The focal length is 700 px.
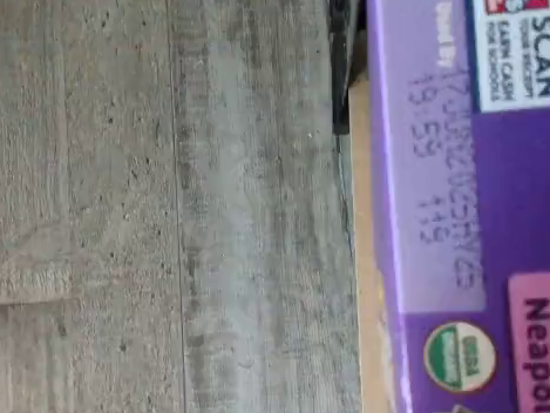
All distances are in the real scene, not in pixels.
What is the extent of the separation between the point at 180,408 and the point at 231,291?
6.6cm

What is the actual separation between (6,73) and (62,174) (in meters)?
0.06

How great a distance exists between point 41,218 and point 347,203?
161mm

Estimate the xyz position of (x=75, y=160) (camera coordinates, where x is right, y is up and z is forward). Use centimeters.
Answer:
(-10.5, 2.4, 38.2)

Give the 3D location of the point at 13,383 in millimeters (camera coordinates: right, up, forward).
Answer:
(-135, -91, 373)

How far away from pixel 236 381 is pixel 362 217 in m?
0.12

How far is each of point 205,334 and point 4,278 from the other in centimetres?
10.9

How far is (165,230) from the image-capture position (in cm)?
37.7

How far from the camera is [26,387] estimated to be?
373 mm

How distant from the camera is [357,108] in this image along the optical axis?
12.02 inches

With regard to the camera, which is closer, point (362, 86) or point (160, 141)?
point (362, 86)

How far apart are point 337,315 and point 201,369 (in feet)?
0.25

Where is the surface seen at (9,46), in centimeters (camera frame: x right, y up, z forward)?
(-14.0, 8.5, 38.8)

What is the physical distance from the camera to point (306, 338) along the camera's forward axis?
369 millimetres

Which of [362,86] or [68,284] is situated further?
[68,284]

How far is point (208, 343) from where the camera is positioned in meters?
0.37

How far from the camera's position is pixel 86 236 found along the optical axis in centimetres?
37.8

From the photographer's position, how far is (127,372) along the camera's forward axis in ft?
1.22

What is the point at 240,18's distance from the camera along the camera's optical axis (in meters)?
0.38

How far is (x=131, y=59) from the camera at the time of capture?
38.5cm
